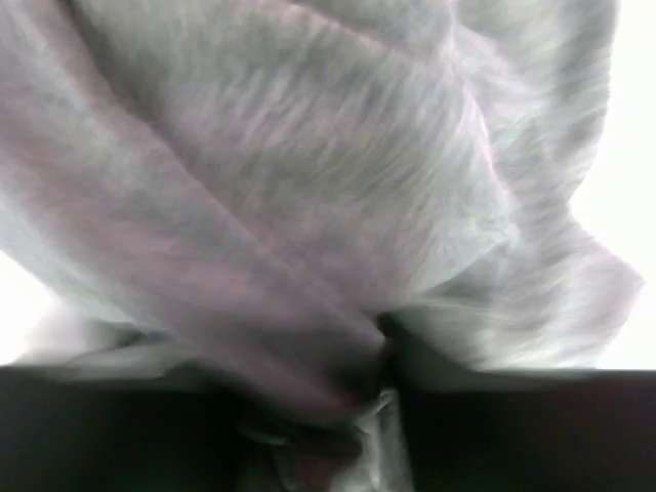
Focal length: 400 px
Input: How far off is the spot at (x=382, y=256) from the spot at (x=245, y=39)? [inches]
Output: 2.2
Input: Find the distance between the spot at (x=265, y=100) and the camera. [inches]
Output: 3.3
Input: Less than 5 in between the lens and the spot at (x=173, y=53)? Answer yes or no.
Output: Yes
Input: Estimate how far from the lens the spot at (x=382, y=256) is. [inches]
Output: 3.7
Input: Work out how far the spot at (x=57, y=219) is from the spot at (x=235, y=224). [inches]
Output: 1.5
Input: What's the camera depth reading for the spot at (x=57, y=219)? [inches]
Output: 3.3
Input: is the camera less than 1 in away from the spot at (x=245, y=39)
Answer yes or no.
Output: No
